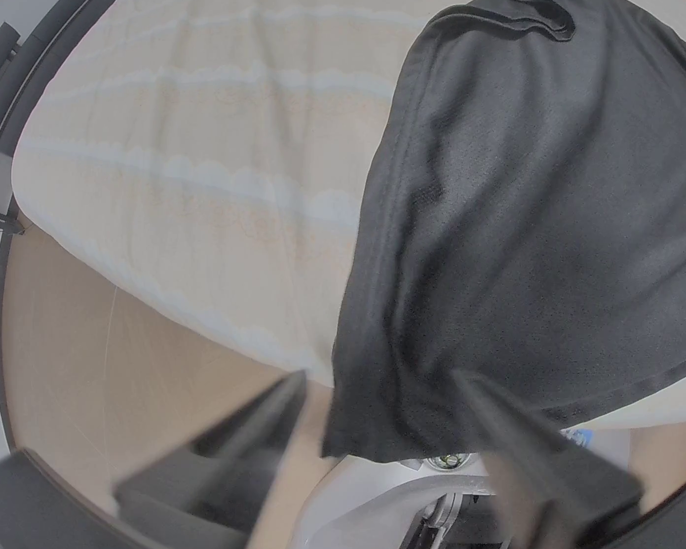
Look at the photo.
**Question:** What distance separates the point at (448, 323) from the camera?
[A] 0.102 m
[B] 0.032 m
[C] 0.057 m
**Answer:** A

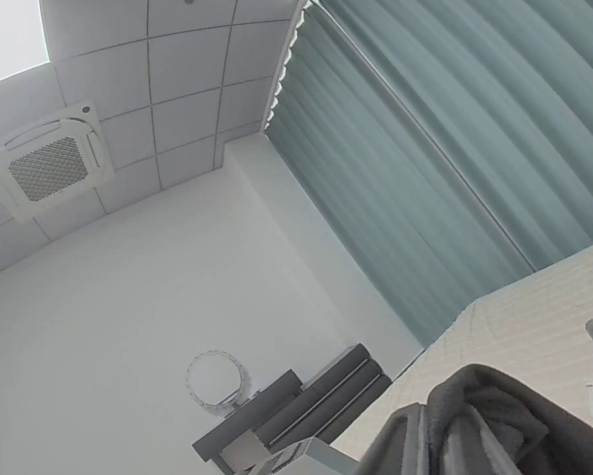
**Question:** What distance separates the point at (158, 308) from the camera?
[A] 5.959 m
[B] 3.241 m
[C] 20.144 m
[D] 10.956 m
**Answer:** B

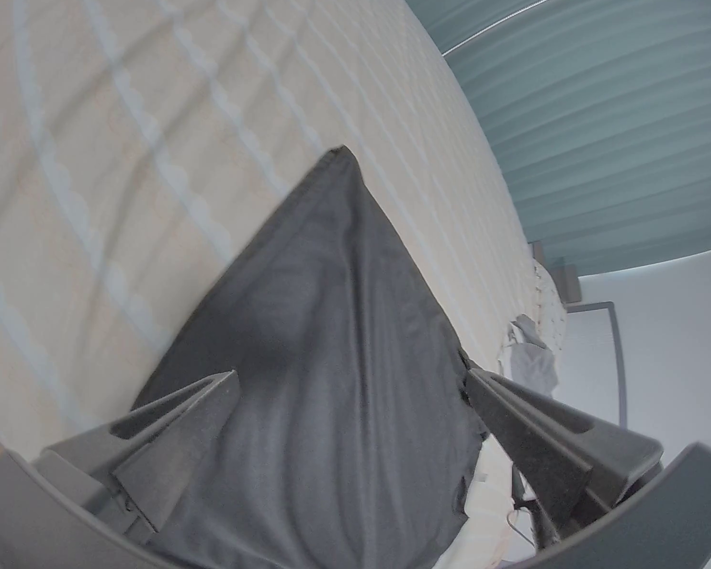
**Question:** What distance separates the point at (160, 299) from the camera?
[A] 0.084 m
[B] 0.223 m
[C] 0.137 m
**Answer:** C

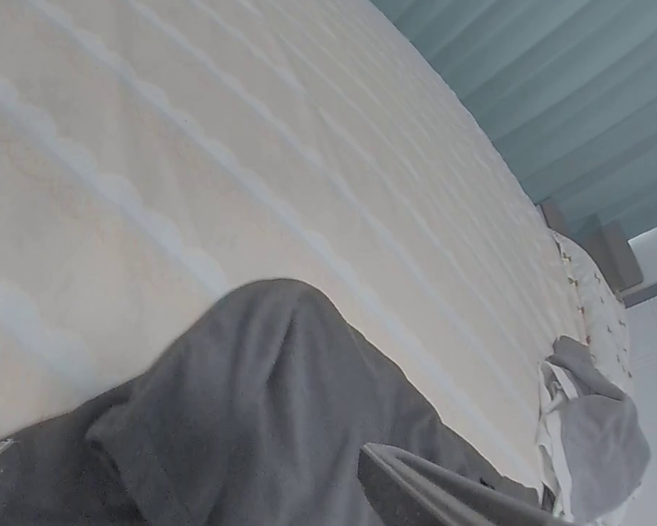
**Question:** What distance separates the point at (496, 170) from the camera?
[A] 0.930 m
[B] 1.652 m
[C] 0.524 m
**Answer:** A

